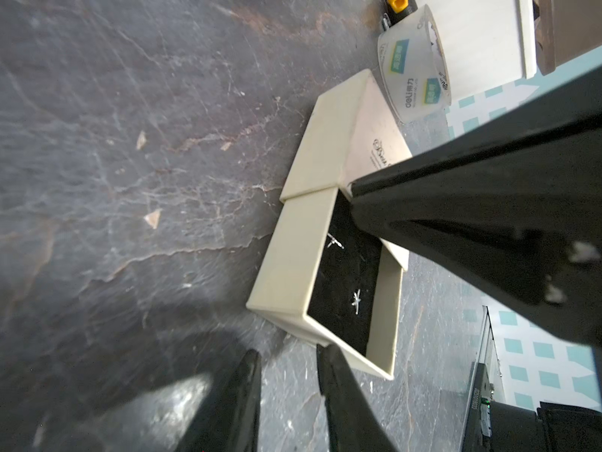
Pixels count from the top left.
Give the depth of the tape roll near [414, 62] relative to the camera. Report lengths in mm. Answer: Close to 261 mm.
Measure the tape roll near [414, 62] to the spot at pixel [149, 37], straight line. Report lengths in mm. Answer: 261 mm or so.
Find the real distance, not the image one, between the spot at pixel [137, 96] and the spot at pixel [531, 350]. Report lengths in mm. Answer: About 811 mm.
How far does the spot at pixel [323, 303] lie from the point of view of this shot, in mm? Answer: I'd estimate 111 mm.
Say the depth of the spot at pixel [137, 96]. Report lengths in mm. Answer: About 81 mm from the camera.
